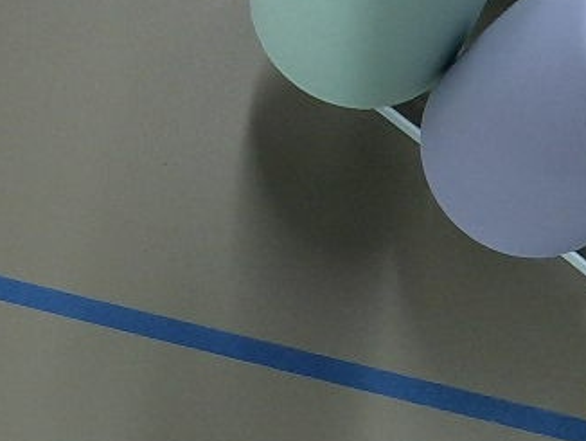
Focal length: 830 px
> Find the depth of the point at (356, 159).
34.7 cm.
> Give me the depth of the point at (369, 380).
33.5 cm.
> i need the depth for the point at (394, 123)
34.5 cm.
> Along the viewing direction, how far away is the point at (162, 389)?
34.2 cm.
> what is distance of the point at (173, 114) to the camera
35.7 cm.
